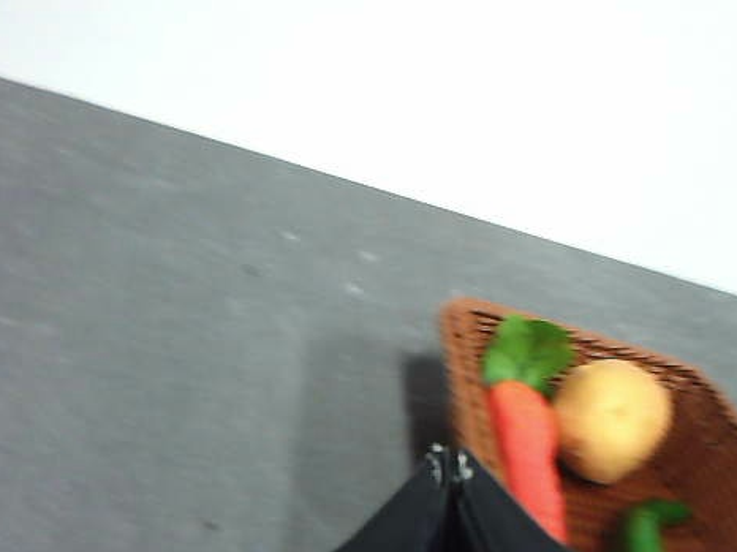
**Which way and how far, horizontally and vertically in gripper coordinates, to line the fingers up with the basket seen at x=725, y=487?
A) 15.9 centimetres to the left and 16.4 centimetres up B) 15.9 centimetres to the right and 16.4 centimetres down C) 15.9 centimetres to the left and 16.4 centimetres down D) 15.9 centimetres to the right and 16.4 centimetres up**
B

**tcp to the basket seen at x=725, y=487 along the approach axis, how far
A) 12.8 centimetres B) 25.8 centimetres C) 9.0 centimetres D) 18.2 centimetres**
B

